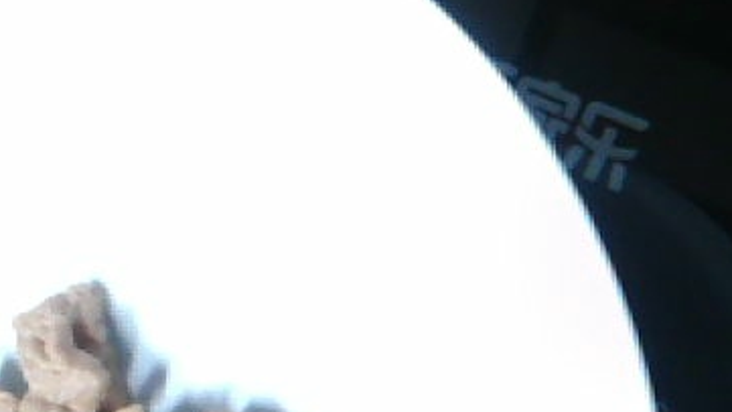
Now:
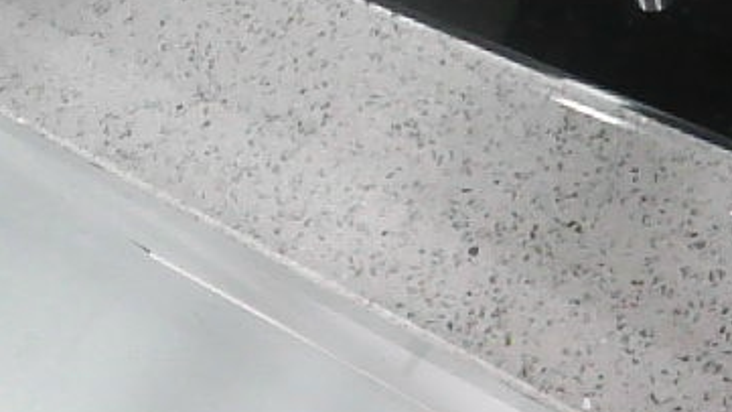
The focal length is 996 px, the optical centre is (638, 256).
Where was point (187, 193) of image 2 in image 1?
out of view
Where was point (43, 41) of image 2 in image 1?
out of view
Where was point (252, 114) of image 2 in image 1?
out of view
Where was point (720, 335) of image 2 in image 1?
out of view
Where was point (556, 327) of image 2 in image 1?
out of view
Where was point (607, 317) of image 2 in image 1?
out of view
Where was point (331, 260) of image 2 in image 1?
out of view
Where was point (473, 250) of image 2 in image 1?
out of view
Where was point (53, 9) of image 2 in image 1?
out of view
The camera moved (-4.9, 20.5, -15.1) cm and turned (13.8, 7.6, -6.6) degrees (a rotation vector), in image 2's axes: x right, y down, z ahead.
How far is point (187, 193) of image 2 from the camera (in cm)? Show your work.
Same point in image 1: out of view, so can't triangulate
Depth by eye ≈ 30.2 cm
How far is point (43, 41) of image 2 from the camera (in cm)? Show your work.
Same point in image 1: out of view, so can't triangulate
Depth by eye ≈ 33.4 cm
